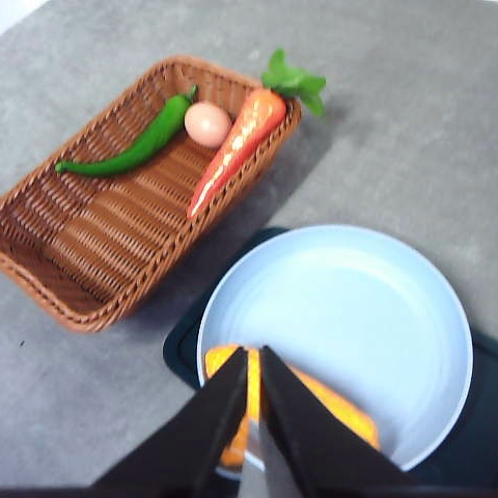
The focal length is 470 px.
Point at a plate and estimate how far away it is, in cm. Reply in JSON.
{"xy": [352, 306], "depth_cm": 38.3}
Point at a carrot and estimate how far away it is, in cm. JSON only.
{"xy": [261, 113], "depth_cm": 42.4}
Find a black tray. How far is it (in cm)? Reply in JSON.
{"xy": [490, 448], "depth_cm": 31.4}
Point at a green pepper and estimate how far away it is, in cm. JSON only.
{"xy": [167, 121], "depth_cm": 50.2}
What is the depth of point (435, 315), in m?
0.354
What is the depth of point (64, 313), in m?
0.363
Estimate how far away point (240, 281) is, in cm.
39.4
